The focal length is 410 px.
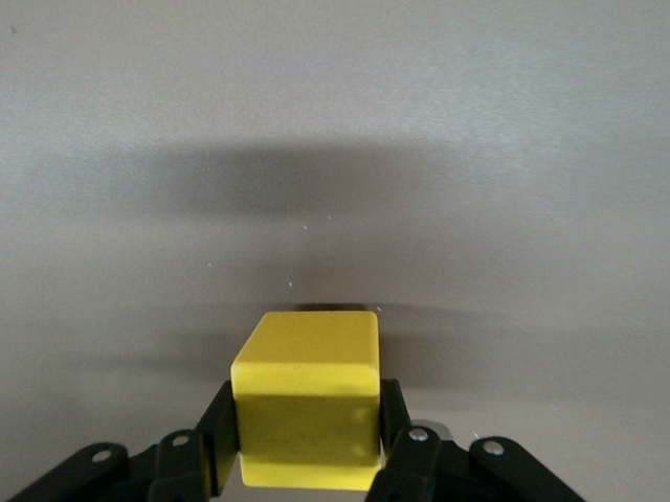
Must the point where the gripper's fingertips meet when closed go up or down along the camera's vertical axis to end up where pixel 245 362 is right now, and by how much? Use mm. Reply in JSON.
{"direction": "up", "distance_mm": 21}

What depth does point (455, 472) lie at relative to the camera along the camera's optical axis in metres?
0.105

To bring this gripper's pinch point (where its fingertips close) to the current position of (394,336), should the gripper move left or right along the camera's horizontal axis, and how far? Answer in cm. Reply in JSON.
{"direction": "right", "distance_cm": 3.8}

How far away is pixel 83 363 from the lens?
0.708 ft

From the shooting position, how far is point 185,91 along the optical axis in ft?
0.582

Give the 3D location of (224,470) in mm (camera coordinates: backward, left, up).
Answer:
(-129, 36, -70)

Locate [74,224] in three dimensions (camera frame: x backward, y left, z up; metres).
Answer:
(-0.198, 0.129, 0.014)

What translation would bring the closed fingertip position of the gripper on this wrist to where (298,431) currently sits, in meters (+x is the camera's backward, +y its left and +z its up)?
(0.022, 0.003, -0.003)

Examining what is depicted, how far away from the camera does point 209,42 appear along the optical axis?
172mm

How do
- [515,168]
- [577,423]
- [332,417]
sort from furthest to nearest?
[577,423], [515,168], [332,417]

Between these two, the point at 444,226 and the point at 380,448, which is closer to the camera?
the point at 380,448

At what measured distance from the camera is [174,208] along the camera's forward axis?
190mm

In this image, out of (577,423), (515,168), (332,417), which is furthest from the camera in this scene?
(577,423)

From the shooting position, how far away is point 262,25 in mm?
168

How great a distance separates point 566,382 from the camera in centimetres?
18.9

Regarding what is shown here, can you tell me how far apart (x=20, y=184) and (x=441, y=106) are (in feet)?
0.662

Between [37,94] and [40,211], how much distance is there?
0.180ft

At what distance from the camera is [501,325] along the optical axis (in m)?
0.186

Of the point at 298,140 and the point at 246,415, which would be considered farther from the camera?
the point at 298,140

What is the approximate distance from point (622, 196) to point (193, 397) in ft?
0.736

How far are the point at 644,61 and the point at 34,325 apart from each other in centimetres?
30.8

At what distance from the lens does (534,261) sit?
17.8 centimetres

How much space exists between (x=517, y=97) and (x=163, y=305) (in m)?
0.188

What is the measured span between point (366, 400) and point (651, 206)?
0.469ft

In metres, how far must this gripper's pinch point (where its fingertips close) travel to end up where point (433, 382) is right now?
0.066

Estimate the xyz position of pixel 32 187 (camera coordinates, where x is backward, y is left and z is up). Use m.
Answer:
(-0.196, 0.149, 0.032)

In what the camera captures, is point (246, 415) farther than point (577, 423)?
No
